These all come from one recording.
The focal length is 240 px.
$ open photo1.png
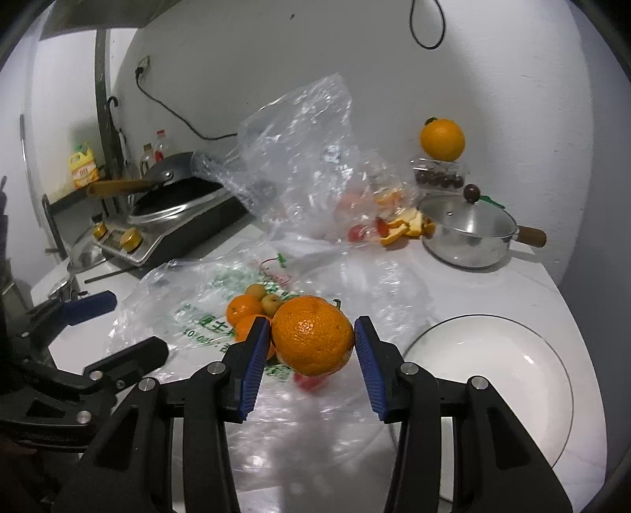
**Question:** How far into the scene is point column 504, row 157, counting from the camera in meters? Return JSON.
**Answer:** {"answer_m": 0.43}

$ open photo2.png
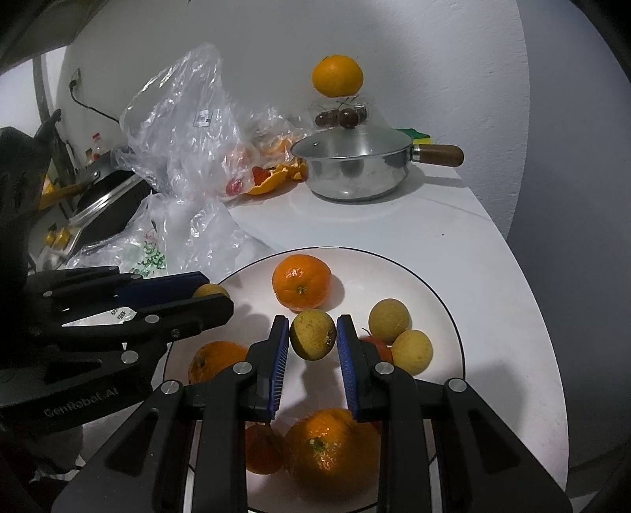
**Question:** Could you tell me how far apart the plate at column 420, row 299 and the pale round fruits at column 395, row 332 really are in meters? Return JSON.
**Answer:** {"answer_m": 0.03}

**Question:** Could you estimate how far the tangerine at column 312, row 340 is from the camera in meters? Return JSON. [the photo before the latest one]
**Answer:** {"answer_m": 0.10}

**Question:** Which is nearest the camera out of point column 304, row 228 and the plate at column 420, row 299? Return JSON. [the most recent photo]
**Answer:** {"answer": "plate at column 420, row 299"}

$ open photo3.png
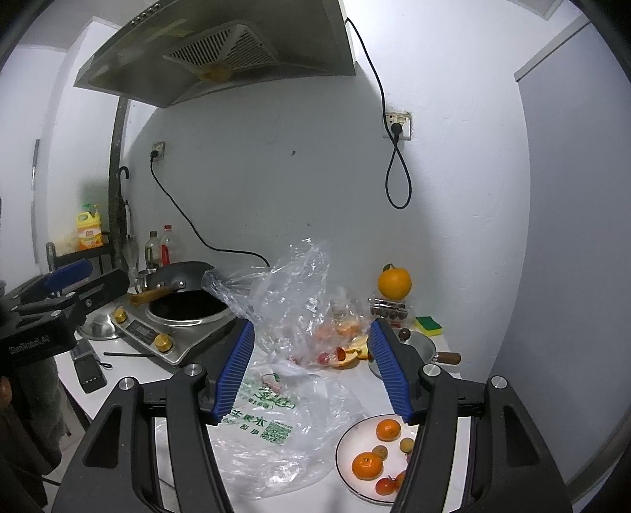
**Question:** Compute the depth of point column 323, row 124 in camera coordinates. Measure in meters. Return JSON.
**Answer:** {"answer_m": 0.71}

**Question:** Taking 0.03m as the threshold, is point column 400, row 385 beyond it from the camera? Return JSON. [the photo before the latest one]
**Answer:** {"answer": true}

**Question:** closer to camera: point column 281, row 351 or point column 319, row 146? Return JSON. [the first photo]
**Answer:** {"answer": "point column 281, row 351"}

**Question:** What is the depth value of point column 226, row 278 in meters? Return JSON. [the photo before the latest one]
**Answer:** {"answer_m": 0.18}

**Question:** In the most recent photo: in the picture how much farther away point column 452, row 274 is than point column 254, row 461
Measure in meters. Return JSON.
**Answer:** {"answer_m": 0.43}

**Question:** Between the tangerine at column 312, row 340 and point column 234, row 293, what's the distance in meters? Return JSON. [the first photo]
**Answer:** {"answer_m": 0.23}

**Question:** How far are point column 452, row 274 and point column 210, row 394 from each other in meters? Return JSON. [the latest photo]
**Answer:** {"answer_m": 0.80}

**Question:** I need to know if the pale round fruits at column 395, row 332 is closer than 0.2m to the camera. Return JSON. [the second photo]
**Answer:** {"answer": true}

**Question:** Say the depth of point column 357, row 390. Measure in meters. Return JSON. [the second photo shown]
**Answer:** {"answer_m": 0.07}

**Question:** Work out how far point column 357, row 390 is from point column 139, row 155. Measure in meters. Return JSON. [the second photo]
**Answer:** {"answer_m": 0.45}

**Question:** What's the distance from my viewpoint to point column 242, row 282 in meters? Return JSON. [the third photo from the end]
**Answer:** {"answer_m": 0.32}

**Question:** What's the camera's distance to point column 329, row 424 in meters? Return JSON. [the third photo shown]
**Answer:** {"answer_m": 0.32}

